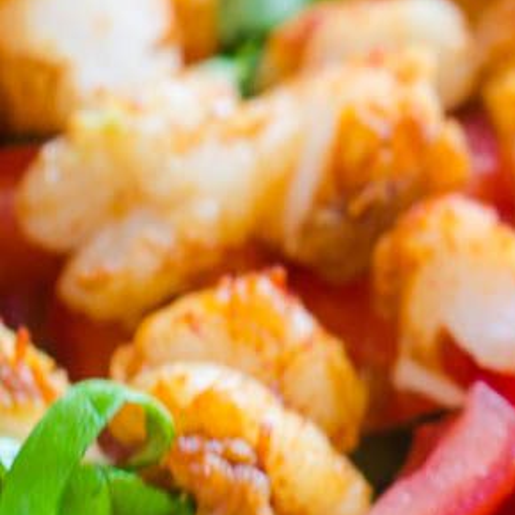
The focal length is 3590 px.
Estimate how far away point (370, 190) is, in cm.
29.3
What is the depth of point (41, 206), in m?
0.293
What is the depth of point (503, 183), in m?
0.308
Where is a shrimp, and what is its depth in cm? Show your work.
Location: (235, 180)
Edges: (27, 226), (457, 128)
Size in pixels = sqrt((457 - 27)^2 + (226 - 128)^2) = 441 px
Actual size: about 3.6 cm
Depth = focal length * actual size / size in pixels = 3590 * 3.6 / 441 = 29.3 cm
